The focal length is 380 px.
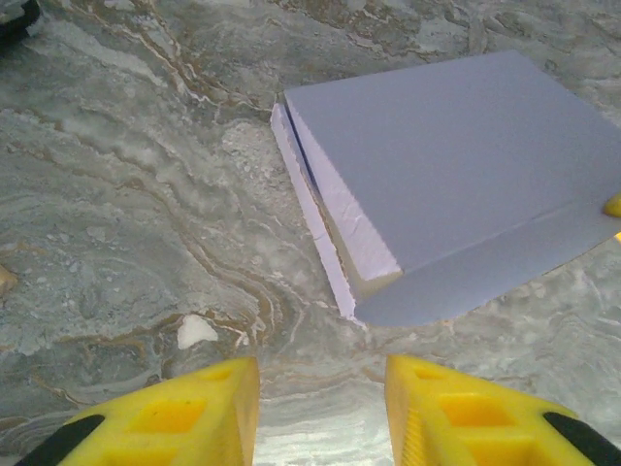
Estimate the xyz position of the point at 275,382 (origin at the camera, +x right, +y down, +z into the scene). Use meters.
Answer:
(-0.024, 0.088, 0.223)

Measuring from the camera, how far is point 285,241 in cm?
24.0

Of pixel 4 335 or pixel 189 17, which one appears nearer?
pixel 4 335

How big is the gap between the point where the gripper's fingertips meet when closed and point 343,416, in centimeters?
16.0

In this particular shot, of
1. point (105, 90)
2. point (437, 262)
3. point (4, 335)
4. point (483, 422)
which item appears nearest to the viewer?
point (483, 422)

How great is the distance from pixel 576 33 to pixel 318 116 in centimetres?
32.9

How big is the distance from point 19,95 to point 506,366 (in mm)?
354

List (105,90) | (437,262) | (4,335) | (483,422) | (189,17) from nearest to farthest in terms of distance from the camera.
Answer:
(483,422) → (437,262) → (4,335) → (105,90) → (189,17)

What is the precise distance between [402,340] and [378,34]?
0.745 ft

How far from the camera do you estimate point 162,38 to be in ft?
0.778

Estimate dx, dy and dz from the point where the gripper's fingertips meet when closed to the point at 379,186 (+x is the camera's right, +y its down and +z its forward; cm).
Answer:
(2.8, -5.6, 8.3)

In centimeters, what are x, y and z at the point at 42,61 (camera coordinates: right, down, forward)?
(-15.5, -9.7, 21.3)

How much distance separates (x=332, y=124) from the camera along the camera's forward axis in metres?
0.197

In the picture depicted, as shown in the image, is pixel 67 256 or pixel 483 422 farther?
pixel 67 256

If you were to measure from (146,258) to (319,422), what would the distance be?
0.140 meters

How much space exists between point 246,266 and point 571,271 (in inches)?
10.41

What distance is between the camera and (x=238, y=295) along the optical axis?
0.738 ft

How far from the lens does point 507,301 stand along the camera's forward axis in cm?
28.5

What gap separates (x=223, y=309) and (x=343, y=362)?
0.269 feet

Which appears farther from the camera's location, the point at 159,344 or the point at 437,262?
the point at 159,344

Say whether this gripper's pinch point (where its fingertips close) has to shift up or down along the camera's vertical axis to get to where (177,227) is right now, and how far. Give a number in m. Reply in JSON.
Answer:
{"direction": "up", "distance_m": 0.038}

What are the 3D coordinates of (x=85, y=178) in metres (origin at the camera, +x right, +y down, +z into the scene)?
(-0.128, -0.031, 0.210)

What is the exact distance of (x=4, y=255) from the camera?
19.2cm

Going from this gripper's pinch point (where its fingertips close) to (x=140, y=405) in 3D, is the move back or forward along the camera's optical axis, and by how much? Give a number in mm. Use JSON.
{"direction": "back", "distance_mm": 26}

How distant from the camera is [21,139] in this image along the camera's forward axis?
8.01 inches

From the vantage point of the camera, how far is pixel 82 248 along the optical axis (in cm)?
20.4

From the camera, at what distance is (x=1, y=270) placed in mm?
182
